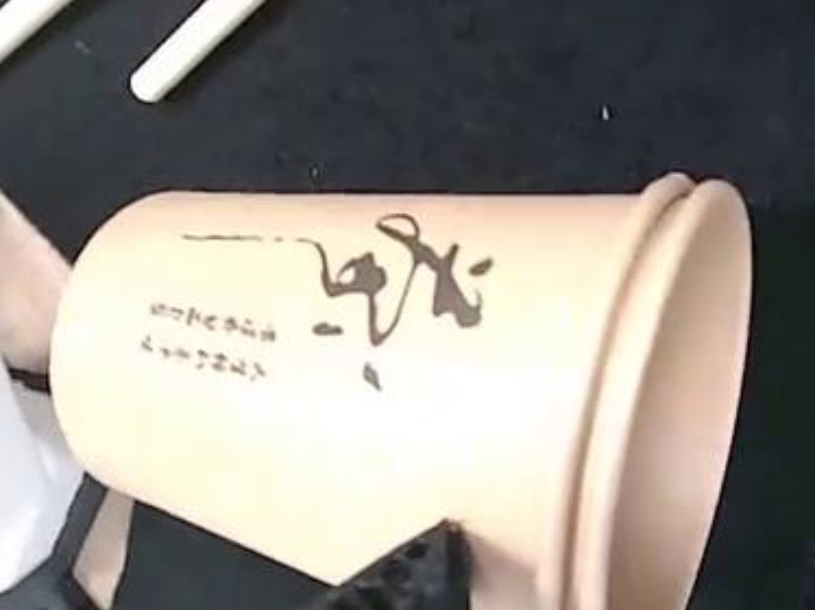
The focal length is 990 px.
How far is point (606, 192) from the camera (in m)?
0.17
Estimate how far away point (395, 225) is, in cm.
14.6
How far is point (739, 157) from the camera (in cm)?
16.2
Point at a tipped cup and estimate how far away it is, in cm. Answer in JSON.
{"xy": [404, 395], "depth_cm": 13.7}
